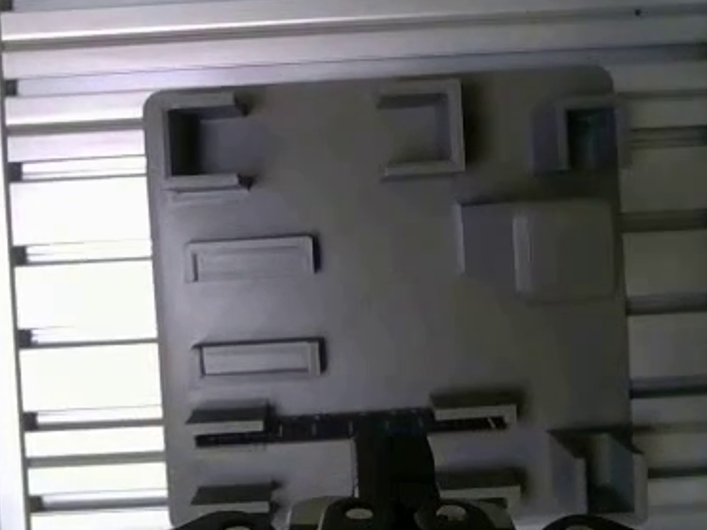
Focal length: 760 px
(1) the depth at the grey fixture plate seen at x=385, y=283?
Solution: Maybe 34.8 centimetres.
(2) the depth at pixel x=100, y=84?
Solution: Maybe 34.7 centimetres.
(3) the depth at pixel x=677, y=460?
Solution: Maybe 36.7 centimetres.
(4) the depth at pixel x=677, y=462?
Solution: Maybe 36.7 centimetres.
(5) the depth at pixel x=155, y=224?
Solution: Maybe 34.3 centimetres.
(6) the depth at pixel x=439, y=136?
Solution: Maybe 33.4 centimetres.
